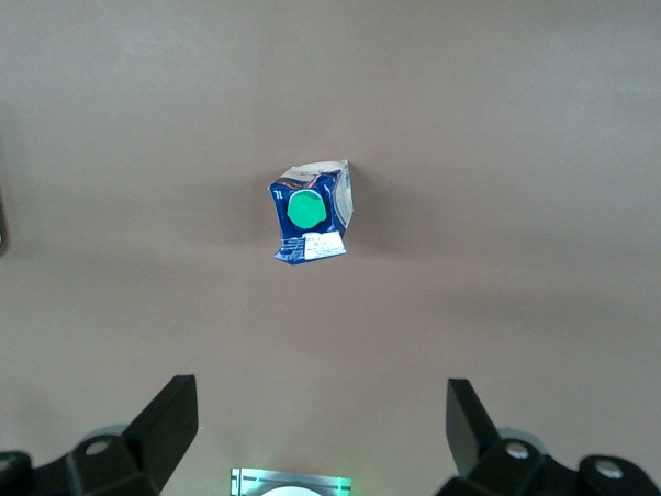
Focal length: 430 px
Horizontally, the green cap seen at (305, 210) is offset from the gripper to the left.
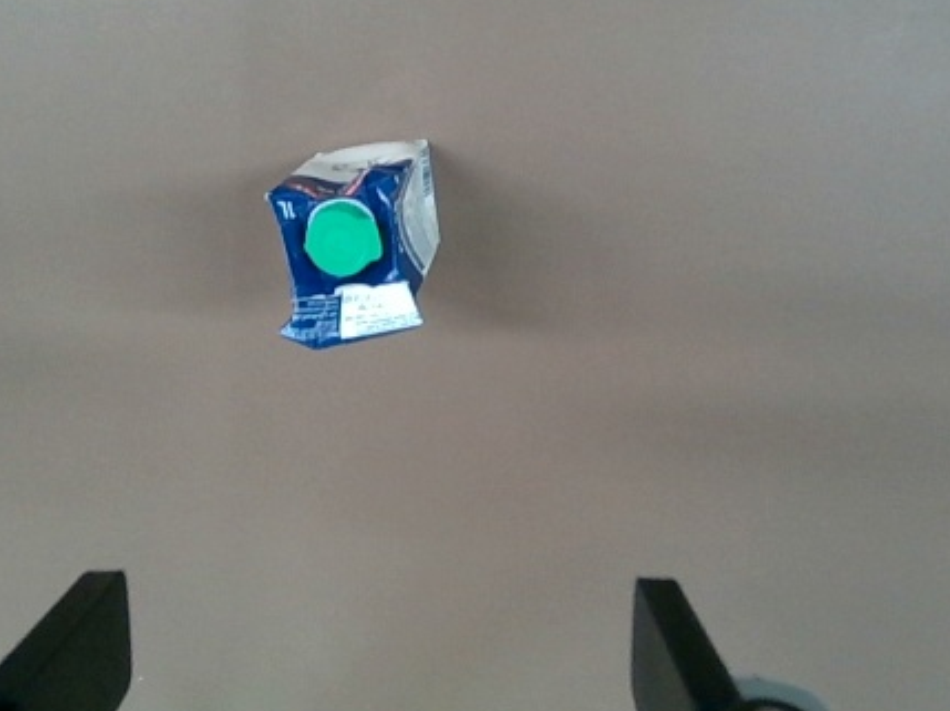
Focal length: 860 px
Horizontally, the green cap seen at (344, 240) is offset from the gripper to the left.
